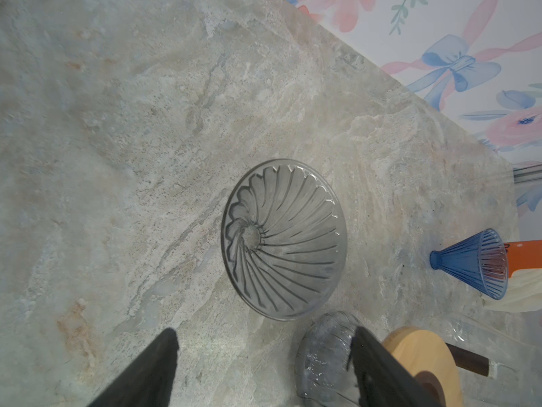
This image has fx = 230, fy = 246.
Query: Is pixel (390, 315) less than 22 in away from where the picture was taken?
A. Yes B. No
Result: A
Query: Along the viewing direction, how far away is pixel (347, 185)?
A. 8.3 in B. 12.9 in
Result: B
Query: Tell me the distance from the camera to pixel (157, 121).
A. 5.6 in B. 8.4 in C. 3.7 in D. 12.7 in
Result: B
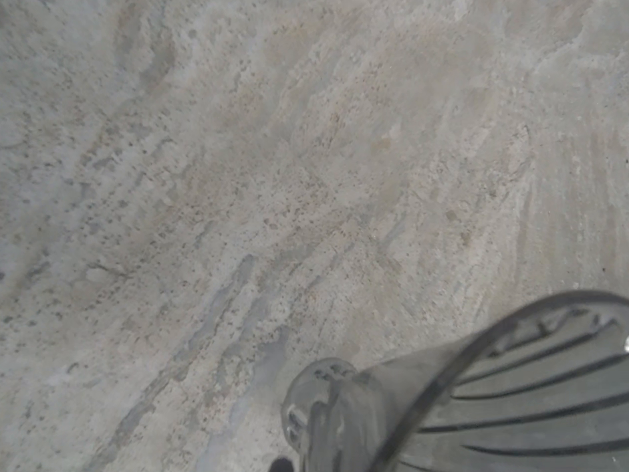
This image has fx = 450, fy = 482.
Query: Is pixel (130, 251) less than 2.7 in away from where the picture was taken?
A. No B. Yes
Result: A
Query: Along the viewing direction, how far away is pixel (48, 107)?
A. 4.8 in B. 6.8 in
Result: A
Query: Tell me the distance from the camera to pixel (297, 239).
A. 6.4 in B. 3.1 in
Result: A
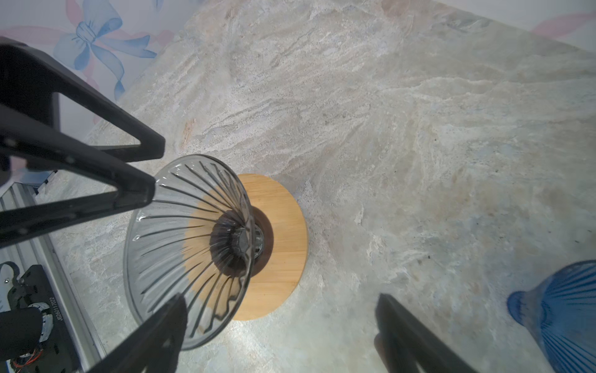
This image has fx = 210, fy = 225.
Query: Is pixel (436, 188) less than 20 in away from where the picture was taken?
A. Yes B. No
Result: A
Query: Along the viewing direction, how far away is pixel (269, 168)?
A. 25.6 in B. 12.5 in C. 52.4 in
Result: B
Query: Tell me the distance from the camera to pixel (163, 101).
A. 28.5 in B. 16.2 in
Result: B
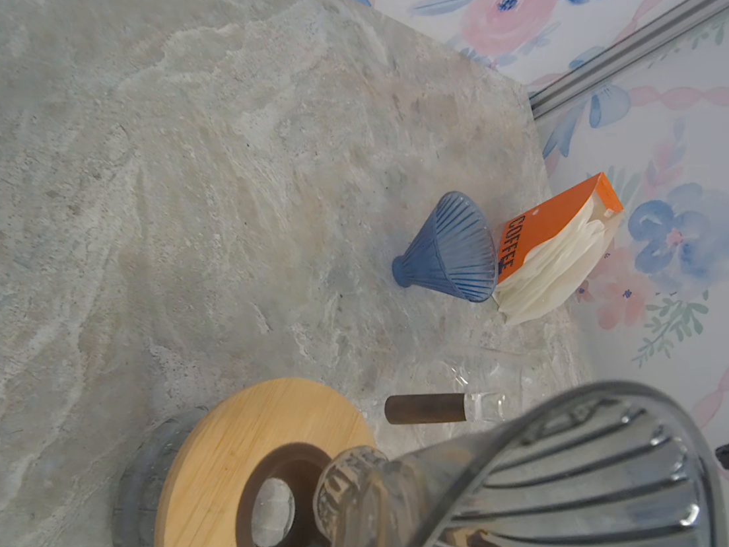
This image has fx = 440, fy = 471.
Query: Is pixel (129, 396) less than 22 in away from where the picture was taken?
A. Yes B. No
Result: A
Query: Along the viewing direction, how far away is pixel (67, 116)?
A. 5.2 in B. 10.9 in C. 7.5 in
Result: B
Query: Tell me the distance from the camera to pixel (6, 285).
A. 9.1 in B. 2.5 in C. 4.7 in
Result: A
